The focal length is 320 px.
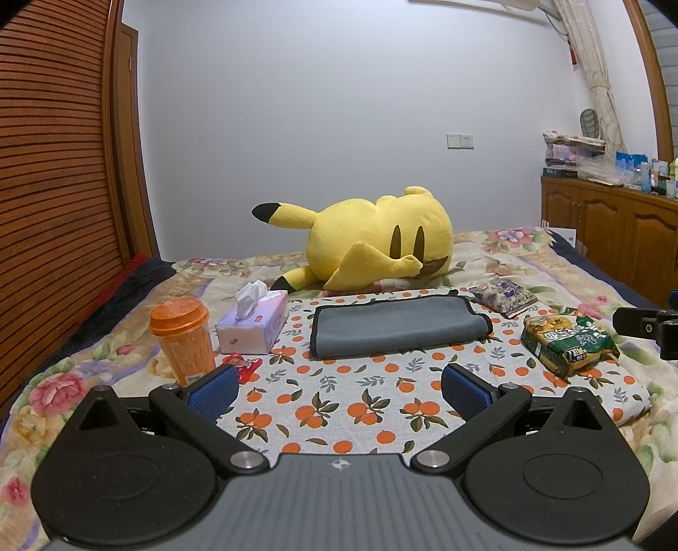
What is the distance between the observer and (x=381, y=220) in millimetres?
789

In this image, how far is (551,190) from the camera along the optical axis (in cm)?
162.6

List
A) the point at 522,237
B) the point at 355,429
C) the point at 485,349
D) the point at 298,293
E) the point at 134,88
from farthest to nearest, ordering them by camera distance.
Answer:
the point at 134,88, the point at 522,237, the point at 298,293, the point at 485,349, the point at 355,429

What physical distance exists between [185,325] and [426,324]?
37.9 centimetres

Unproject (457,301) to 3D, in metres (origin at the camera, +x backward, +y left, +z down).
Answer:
(-0.612, -0.233, 0.015)

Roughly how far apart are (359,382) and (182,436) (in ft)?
1.219

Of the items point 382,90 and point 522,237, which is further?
point 382,90

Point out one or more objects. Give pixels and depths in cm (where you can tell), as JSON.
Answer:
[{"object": "orange-print cloth", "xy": [339, 398], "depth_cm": 39.7}, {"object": "single yellow plush", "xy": [376, 245]}]

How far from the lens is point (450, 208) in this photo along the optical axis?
1.810m

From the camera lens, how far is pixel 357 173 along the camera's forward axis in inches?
68.36

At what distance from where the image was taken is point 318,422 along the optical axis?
35.7cm

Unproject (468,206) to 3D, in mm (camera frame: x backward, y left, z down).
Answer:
(-1802, -783, -546)

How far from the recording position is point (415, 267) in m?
0.744

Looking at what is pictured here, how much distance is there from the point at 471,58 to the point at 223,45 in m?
1.548

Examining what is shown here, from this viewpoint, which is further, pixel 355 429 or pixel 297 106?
pixel 297 106

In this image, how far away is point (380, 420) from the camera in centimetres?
35.3

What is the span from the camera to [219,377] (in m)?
0.121

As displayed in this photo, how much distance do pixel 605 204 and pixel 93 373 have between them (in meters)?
2.014
